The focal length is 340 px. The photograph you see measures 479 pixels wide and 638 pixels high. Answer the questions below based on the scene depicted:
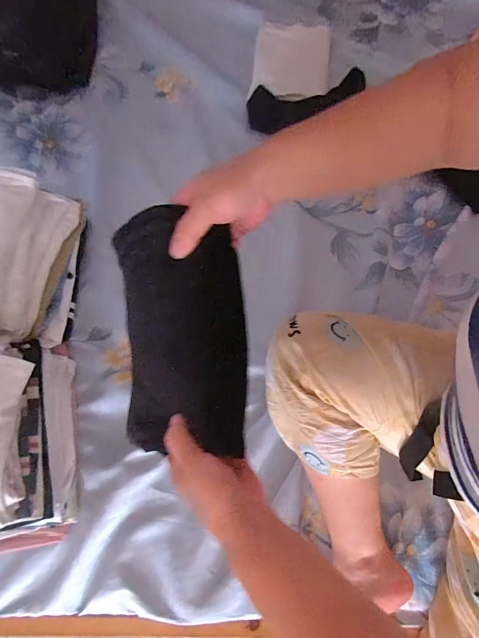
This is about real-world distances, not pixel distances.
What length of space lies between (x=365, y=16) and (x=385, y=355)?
2.695ft

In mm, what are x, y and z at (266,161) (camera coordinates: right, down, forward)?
(29, -131, 328)

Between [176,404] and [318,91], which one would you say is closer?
[176,404]

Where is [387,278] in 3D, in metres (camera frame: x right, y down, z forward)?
(0.286, -0.062, 0.625)

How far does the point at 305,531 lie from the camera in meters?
0.476

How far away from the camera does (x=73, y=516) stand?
0.528 metres

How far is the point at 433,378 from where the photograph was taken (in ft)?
1.320

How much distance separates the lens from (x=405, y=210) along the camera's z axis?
2.191 feet

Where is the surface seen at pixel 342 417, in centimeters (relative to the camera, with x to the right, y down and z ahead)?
(14.7, 14.6, 43.4)

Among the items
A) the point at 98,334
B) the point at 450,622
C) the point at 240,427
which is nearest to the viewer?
the point at 240,427

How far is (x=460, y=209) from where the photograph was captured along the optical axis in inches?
26.11

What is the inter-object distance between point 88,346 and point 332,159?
1.667ft

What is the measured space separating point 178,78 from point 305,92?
271mm

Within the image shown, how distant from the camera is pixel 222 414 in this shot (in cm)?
32.9

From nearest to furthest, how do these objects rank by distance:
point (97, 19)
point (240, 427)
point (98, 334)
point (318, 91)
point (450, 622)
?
point (240, 427), point (450, 622), point (98, 334), point (318, 91), point (97, 19)

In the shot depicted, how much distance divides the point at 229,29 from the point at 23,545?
1.096 meters

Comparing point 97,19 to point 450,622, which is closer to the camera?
point 450,622

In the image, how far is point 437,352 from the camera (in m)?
0.416

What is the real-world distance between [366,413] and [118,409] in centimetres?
41.0

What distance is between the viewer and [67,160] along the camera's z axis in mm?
795

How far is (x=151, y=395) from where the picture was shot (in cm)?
34.3

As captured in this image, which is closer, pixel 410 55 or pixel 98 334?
pixel 98 334

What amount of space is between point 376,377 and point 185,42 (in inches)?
32.33
